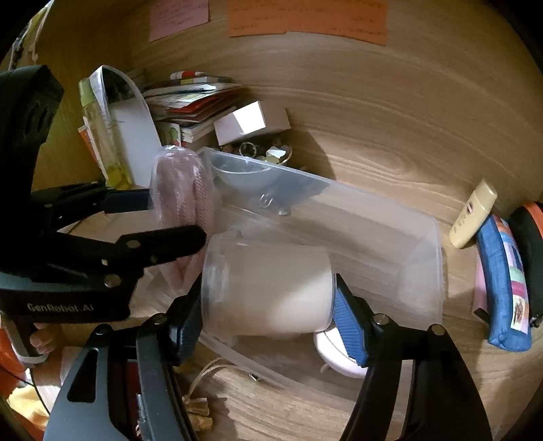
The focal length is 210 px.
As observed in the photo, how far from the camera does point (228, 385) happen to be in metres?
0.129

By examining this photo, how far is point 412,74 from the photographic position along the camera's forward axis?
146 millimetres

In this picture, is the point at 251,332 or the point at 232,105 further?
the point at 232,105

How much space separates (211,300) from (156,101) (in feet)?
0.776

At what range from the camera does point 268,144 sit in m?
0.256

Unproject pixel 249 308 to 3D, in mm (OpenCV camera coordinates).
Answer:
(-9, 41, 98)

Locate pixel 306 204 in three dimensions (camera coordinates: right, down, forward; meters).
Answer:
(0.039, -0.022, 0.209)

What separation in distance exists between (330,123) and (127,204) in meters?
0.248

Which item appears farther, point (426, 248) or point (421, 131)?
point (421, 131)

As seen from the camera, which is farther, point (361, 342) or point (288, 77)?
point (288, 77)

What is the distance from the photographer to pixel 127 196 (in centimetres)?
13.7

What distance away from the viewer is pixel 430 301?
0.105m

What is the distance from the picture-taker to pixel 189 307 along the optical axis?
0.275 feet

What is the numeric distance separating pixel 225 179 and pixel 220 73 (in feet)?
0.576

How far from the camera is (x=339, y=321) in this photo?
0.092 meters

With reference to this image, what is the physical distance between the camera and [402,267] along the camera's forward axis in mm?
191

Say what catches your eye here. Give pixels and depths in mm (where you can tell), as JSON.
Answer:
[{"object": "white tub", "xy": [268, 288], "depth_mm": 101}, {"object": "clear plastic bin", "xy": [400, 237]}]

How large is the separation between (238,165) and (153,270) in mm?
148
